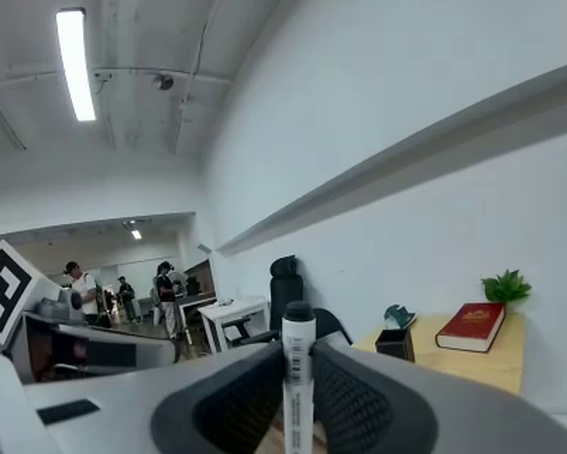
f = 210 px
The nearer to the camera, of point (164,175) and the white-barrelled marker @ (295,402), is the white-barrelled marker @ (295,402).
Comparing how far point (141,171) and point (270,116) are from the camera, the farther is point (141,171).
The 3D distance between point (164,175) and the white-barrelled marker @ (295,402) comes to 3.72 metres.
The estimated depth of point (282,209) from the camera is 1.51 metres.
